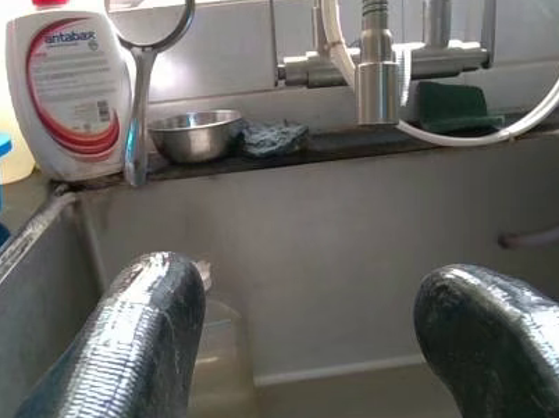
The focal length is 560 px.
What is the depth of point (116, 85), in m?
0.459
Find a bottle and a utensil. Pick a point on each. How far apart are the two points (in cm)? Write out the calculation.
Bottle: pixel (67, 67), depth ≈ 43.9 cm
Utensil: pixel (196, 136), depth ≈ 47.1 cm
Gap across the image ≈ 11.0 cm
Depth gap = 47.1 − 43.9 = 3.2 cm
Total distance = √(gap across the image² + depth gap²) = √(11.0² + 3.2²) = 11.5 cm
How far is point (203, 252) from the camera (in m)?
0.516
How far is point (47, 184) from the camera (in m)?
0.470
